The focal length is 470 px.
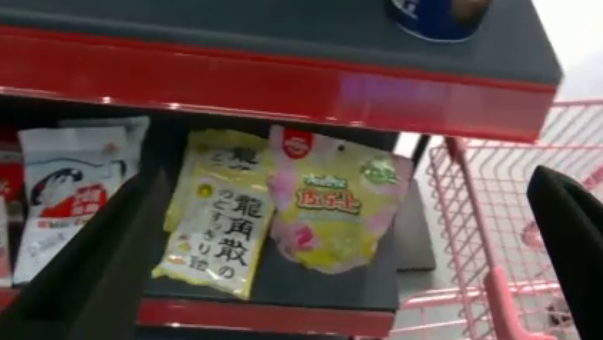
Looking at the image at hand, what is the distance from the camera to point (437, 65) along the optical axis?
287 mm

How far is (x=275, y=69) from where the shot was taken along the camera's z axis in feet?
0.933

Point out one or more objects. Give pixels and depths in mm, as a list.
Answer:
- pink cart [505,305]: 418 mm

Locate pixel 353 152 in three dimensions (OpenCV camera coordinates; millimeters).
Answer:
(59, -19, 540)

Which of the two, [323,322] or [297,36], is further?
[323,322]

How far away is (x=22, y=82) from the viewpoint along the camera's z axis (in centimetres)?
28.8

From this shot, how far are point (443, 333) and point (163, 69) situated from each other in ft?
3.468

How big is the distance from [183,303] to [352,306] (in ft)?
0.733

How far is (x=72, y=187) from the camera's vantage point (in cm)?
64.4

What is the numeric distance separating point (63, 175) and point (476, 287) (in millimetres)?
555

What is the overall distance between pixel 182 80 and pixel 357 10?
0.122 m

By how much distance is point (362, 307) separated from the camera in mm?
621

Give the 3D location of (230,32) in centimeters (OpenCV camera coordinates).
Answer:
(-4.2, -8.1, 28.5)

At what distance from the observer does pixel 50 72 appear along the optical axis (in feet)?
0.936

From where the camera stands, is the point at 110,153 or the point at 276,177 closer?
the point at 276,177

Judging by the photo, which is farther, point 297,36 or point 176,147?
point 176,147

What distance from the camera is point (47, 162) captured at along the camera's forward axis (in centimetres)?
65.9

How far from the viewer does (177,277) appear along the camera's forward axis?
0.613m
